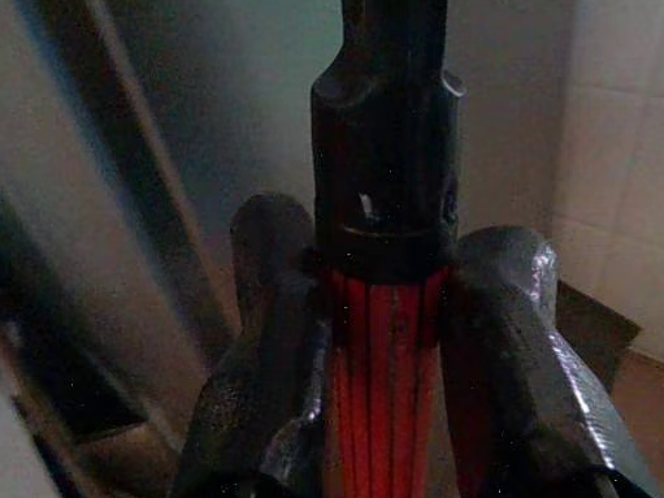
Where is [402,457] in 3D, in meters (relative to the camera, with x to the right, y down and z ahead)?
(0.015, 0.043, 0.110)

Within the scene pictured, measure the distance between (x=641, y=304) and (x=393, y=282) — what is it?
2.888 ft

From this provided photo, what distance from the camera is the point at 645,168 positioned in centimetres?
71.3

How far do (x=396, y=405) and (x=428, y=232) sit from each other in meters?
0.039

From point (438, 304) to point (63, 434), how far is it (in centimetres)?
52.3

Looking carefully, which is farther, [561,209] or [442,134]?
[561,209]

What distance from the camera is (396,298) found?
8.4cm

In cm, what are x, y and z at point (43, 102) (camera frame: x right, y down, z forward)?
(-12.0, -6.1, 22.0)

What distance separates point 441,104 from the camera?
69 mm

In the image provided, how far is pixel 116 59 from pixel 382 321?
0.166 metres

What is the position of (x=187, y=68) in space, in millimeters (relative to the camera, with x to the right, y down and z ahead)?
(-60, -76, 221)

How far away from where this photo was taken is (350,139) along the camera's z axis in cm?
7.1

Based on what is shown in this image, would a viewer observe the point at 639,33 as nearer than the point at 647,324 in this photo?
Yes

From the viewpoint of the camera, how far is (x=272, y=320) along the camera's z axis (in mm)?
75

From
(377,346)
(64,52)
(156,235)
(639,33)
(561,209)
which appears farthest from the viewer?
(561,209)

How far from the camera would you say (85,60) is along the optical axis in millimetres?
196

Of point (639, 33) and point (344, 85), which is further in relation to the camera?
point (639, 33)

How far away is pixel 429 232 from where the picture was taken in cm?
7.8

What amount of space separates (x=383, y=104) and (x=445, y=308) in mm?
37

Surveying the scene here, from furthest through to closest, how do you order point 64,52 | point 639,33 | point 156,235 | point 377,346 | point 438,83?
point 639,33 → point 156,235 → point 64,52 → point 377,346 → point 438,83

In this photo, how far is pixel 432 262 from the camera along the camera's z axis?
0.081m

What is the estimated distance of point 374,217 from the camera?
0.250 feet

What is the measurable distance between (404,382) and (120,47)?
0.171 m
